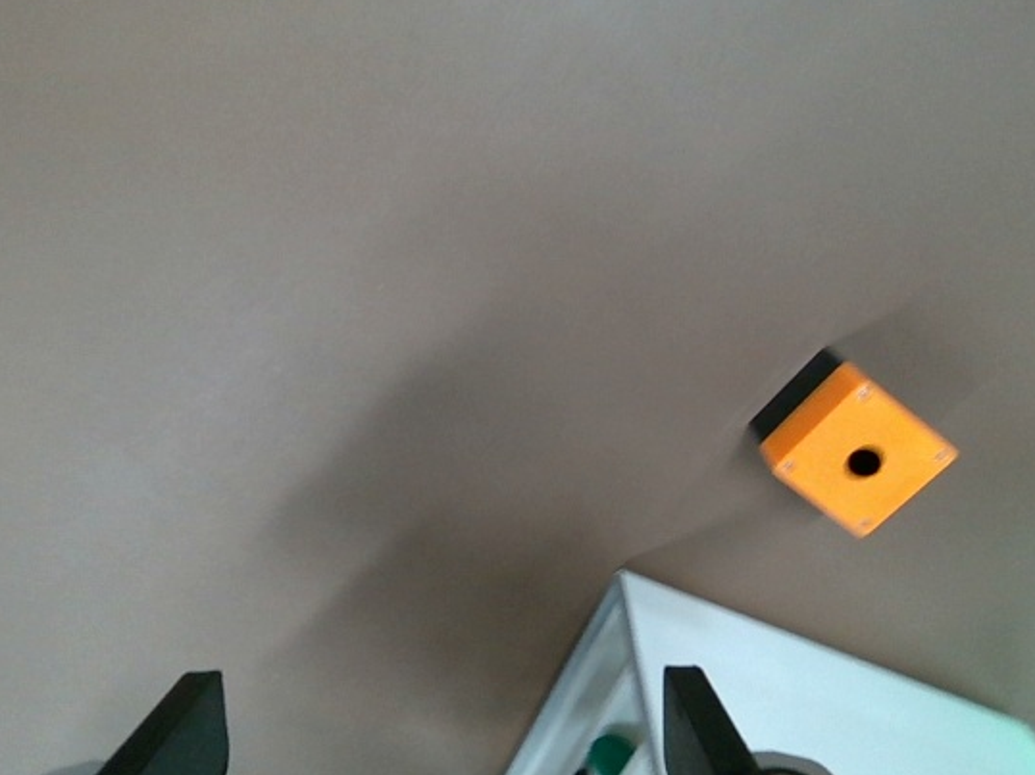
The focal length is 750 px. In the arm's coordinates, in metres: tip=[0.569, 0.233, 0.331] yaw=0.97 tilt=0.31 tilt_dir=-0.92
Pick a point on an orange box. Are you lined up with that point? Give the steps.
Orange box: at (855, 449)
Where the gripper would land: (521, 292)
Gap right in the picture ≈ 0.197 m
Gap up in the picture ≈ -0.077 m
Picture right, in the arm's axes = (cos(yaw), sin(yaw)) = (cos(0.97), sin(0.97)) = (0.565, 0.825)
Picture up, in the arm's axes = (-sin(yaw), cos(yaw)) = (-0.825, 0.565)
Move = gap right × picture right + gap up × picture up = 0.197 × (0.565, 0.825) + (-0.077) × (-0.825, 0.565) = (0.175, 0.119) m
New position = tip + move = (0.569, 0.233) + (0.175, 0.119) = (0.744, 0.352) m
Distance to move = √(0.175² + 0.119²) = 0.212 m
Lined up (within 0.02 m)? 0.212 ≥ 0.02, so no
